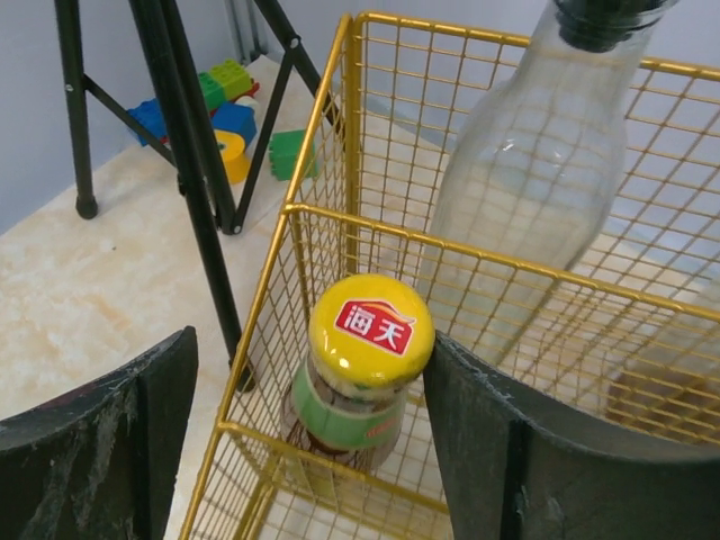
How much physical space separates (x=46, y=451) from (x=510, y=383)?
0.278ft

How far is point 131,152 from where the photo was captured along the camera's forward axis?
0.483 m

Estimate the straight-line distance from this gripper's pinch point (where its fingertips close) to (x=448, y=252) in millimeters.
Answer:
65

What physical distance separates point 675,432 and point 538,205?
21.0cm

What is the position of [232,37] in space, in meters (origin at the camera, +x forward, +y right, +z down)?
(0.583, -0.157, -0.284)

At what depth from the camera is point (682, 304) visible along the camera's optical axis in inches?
6.44

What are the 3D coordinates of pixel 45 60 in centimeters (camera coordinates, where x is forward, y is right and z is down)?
(42.2, -28.8, -19.3)

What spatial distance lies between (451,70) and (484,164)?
0.342 m

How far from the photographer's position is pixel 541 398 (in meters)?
0.096

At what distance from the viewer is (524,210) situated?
0.165 metres

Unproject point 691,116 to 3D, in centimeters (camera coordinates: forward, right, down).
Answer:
(36.5, 23.6, -11.0)

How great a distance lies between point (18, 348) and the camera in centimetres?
36.4

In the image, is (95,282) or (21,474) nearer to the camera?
(21,474)

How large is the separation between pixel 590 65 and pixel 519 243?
0.198 feet

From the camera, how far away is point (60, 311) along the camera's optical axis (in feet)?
1.252

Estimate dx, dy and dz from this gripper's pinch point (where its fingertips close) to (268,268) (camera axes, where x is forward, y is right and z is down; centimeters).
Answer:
(3.8, -2.0, -2.2)

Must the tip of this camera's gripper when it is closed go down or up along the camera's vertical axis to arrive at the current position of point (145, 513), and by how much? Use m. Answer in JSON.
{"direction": "down", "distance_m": 0.031}

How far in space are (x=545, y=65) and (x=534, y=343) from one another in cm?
26.9

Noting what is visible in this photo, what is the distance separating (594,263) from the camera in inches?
16.09

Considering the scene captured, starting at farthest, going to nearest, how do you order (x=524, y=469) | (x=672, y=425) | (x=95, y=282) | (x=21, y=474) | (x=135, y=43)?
(x=135, y=43) → (x=95, y=282) → (x=672, y=425) → (x=524, y=469) → (x=21, y=474)

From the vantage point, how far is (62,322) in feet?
1.236

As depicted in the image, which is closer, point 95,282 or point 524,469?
point 524,469

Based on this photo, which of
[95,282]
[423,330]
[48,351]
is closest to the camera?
[423,330]

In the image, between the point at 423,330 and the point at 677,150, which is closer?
the point at 423,330

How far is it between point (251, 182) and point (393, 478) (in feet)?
0.801

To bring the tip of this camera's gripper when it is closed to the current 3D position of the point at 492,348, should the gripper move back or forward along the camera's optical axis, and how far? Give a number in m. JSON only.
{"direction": "forward", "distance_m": 0.078}

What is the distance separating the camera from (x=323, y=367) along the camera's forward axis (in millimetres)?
127
